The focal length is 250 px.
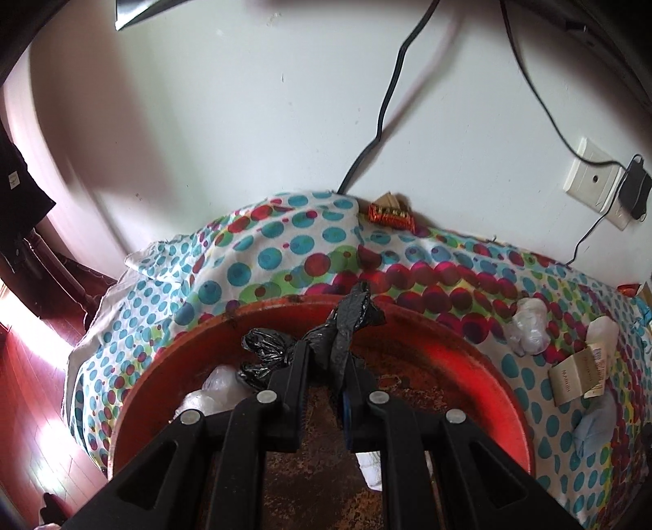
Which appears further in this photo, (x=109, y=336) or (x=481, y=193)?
(x=109, y=336)

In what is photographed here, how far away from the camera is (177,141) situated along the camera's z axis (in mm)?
299

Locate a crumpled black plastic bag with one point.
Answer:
[351,322]

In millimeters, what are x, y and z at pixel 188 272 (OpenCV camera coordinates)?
(-219, -16, 372)

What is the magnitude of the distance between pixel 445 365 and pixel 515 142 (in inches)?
9.90

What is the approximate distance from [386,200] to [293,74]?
0.19 m

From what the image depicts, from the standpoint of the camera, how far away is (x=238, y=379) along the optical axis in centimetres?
15.5

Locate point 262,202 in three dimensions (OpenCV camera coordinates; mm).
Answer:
(-74, -100, 299)

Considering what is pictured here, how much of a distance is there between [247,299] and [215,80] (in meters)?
0.28

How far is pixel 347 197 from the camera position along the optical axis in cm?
30.9

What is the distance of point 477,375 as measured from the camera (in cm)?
15.8

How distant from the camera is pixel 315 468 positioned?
0.484 ft

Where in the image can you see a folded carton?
(575, 375)

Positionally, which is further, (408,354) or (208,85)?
(208,85)

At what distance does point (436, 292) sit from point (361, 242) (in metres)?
0.10

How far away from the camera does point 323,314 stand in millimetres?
197

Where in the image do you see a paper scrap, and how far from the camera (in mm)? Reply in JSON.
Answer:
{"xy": [371, 469], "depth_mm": 123}

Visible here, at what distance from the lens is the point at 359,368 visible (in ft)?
0.30

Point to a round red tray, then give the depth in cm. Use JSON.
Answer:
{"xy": [481, 367], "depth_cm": 15.4}

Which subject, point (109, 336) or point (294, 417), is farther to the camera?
point (109, 336)

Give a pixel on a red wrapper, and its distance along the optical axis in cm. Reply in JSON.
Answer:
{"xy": [391, 218], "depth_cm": 29.2}

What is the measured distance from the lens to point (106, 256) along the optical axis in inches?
29.36
